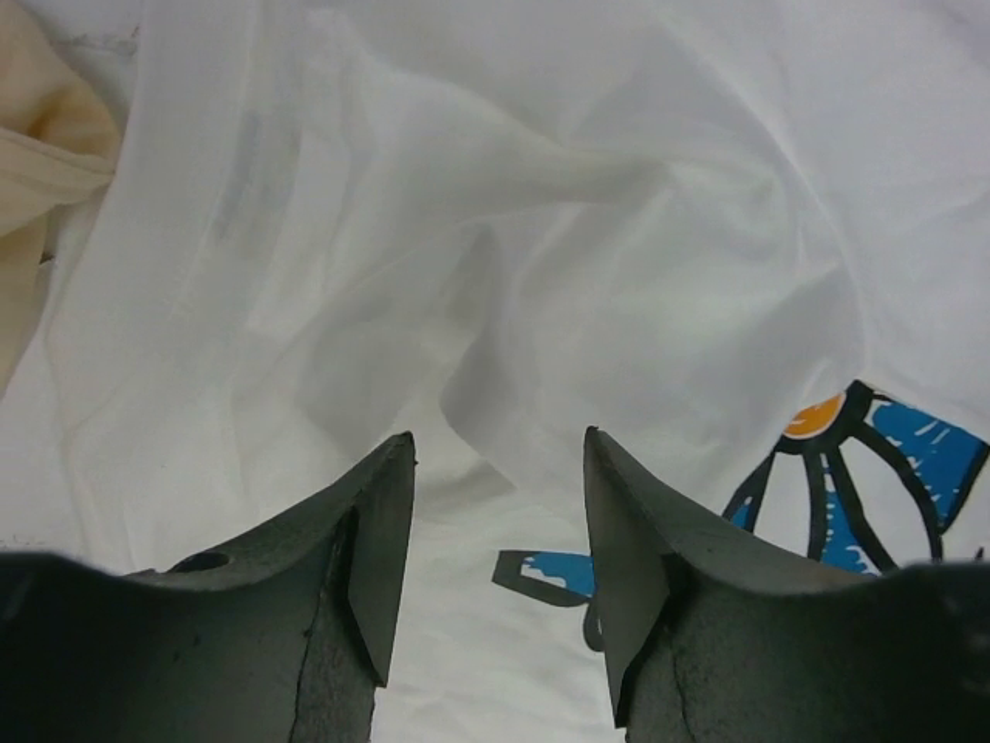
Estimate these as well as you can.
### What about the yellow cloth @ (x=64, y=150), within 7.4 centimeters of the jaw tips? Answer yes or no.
No.

